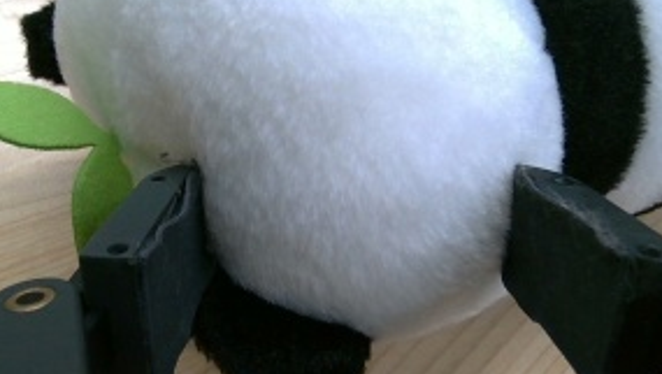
Between the spot at column 591, row 326 and the spot at column 523, row 138, the one that comes first in depth is the spot at column 591, row 326.
The depth of the spot at column 379, row 365 is 163 millimeters.
Of the spot at column 117, row 73 and the spot at column 24, row 286, the lower depth value goes to the spot at column 24, row 286.
Of the spot at column 105, row 319 and the spot at column 324, row 372, the one sitting further away is the spot at column 324, row 372.
